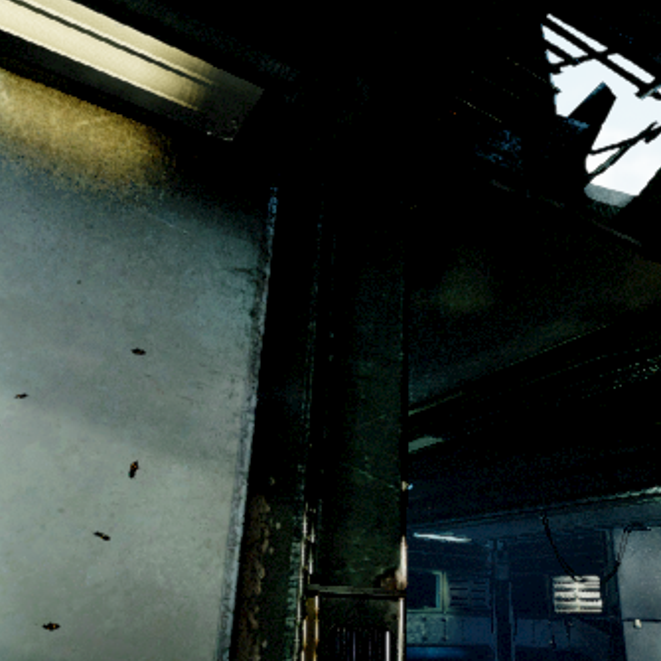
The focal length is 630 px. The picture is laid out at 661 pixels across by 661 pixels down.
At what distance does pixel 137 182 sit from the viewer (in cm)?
170

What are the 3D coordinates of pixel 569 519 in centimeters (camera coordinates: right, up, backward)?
(459, -363, -1175)

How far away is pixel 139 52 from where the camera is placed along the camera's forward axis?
157 cm

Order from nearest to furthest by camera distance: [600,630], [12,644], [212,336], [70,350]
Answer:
[12,644] < [70,350] < [212,336] < [600,630]

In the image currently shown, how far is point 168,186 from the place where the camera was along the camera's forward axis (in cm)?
174

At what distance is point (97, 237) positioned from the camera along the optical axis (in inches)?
62.8

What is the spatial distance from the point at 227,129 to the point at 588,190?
7.07 feet

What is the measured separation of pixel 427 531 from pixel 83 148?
13.6 metres

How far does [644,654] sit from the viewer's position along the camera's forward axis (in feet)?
37.2

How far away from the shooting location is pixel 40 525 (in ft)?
4.34

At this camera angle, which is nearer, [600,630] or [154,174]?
[154,174]

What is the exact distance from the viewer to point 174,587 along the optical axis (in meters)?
1.41

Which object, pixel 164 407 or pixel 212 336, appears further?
pixel 212 336

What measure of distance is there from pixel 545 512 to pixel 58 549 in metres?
10.3

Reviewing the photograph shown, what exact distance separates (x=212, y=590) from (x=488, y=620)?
15028mm

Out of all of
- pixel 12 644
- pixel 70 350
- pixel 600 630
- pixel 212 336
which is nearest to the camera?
pixel 12 644

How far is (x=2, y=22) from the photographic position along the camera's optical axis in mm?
1519

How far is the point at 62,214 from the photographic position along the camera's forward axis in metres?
1.57

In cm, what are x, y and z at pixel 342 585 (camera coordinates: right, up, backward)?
(3, -65, -159)

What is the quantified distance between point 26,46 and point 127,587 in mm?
1309

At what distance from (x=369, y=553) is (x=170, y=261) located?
0.93 m

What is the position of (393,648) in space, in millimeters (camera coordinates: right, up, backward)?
(167, -819, -1602)
